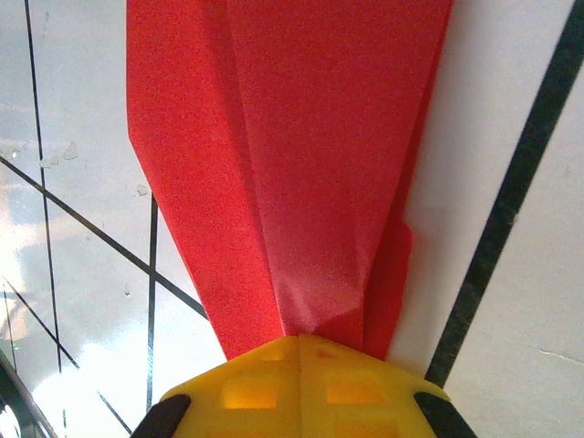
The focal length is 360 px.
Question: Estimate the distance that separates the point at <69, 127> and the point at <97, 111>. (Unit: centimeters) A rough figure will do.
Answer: The distance is about 3cm.

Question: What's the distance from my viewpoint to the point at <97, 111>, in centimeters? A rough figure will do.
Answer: 14cm, roughly.

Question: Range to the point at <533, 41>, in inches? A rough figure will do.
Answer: 2in or so.

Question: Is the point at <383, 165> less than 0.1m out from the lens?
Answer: Yes

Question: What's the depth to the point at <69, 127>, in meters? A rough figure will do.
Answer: Roughly 0.15m.

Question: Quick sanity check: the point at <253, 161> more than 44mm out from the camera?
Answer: Yes

